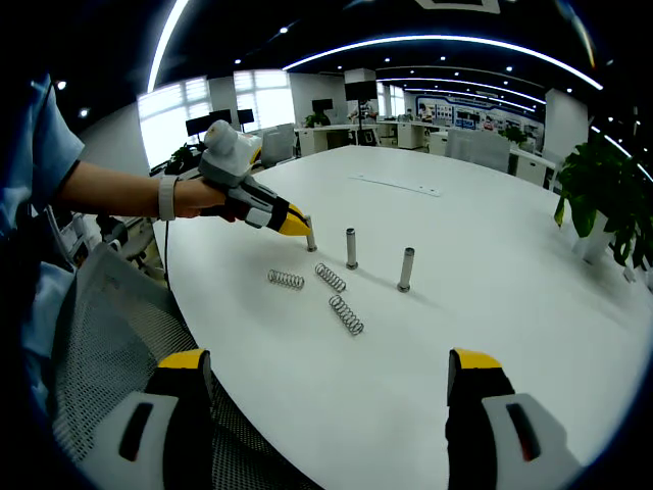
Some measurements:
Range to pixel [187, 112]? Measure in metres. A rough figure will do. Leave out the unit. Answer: 2.98
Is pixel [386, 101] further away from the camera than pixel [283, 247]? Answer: yes
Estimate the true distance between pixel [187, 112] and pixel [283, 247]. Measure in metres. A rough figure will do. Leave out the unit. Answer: 4.84
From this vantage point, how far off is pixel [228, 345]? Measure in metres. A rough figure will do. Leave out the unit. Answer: 0.21
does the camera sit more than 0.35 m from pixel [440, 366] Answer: no
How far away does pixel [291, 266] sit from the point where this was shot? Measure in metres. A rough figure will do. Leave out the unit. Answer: 0.32
